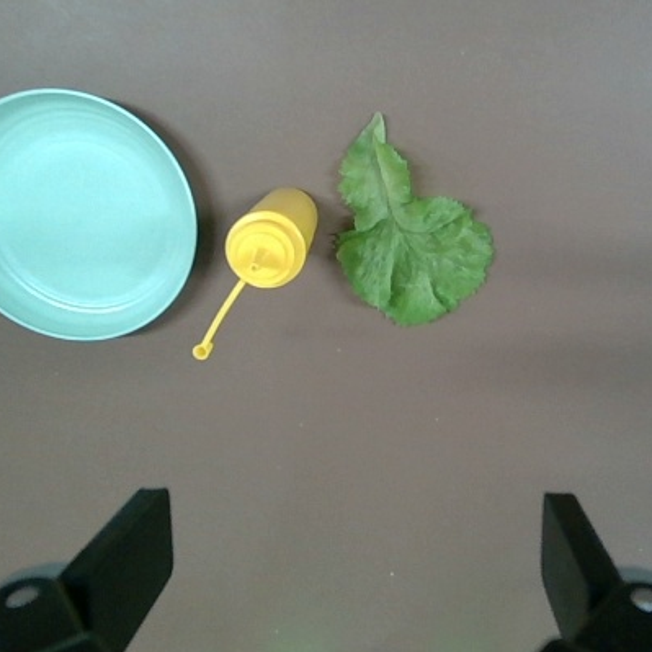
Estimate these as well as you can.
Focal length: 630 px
1. Which direction, right or left, takes the gripper closer to the yellow bottle?
Left
2. Is the leaf to be moved right or left in the image to line up with the gripper, which stays still?
Left
3. With fingertips that can travel 30 centimeters in a straight line, would the gripper manage to reach the mint-green plate at (67, 218)?
No
4. As seen in this image, should the gripper go down or up to line up with the leaf?
Up
5. Would a 80 centimeters forward shift leave the gripper's fingertips short of the leaf?
No
